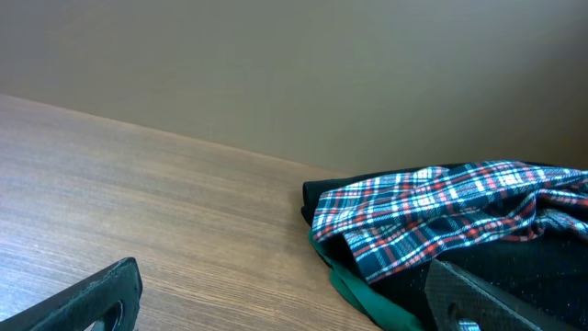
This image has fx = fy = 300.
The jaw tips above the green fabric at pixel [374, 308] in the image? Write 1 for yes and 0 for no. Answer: 1.
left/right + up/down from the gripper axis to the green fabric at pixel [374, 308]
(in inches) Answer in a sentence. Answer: In gripper coordinates, pointing the fingers straight at the green fabric at pixel [374, 308] calls for a shift of 3.3 in right and 7.5 in down.
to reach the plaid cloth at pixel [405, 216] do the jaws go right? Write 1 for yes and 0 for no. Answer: 1
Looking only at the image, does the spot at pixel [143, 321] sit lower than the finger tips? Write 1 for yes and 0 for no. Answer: 1.
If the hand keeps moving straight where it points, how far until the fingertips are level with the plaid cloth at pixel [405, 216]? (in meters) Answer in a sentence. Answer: For the fingertips to be even with the plaid cloth at pixel [405, 216], the arm must advance 0.197 m.
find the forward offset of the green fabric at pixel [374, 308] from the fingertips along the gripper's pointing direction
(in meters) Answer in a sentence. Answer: Along the gripper's pointing direction, the green fabric at pixel [374, 308] lies ahead of the fingertips by 0.145 m.
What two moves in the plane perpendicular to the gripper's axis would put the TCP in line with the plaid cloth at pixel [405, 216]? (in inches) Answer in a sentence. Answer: To line the gripper up with the plaid cloth at pixel [405, 216] in its own frame, it should move 4.8 in right and 4.4 in down.
